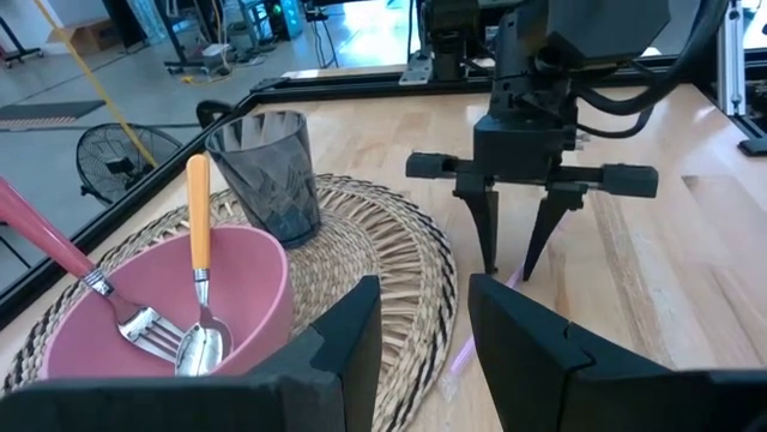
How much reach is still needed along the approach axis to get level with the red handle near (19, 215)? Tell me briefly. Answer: I'd say 13.5 centimeters.
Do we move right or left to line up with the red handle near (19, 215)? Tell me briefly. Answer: Left, as far as I can tell.
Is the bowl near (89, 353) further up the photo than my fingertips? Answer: No.
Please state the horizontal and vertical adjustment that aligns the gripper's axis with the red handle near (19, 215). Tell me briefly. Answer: Move the gripper 24.6 centimeters left and 2.6 centimeters down.
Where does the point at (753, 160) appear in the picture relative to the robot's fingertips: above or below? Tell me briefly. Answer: The point at (753, 160) appears above the robot's fingertips in the picture.
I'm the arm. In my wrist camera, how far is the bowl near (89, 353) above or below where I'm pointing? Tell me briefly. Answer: 11.4 centimeters down in the tool frame.
